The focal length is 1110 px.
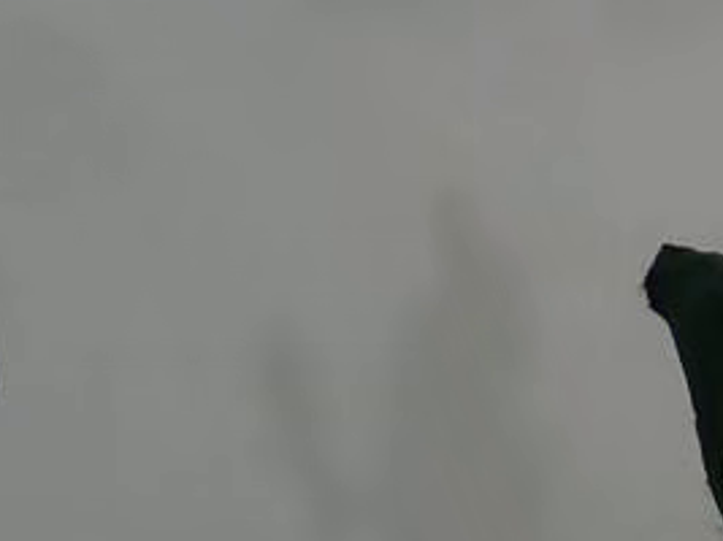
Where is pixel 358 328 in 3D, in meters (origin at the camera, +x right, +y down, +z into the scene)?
(-0.002, 0.025, 0.491)

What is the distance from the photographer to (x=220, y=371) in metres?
0.474

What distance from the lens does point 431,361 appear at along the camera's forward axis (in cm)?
51.8

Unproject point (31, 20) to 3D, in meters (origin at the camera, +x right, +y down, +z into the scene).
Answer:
(-0.113, -0.085, 0.360)

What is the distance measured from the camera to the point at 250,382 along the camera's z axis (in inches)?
19.08

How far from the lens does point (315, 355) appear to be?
490 millimetres

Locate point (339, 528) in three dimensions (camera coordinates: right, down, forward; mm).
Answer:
(-12, 126, 556)

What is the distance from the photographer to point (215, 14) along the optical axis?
0.385 m

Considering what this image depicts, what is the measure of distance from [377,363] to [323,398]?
29 millimetres

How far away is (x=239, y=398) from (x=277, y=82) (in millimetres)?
150

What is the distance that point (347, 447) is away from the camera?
20.76 inches

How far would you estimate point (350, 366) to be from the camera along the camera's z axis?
50.1cm

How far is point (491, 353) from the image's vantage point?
52.9 cm

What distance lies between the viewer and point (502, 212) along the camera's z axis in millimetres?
485
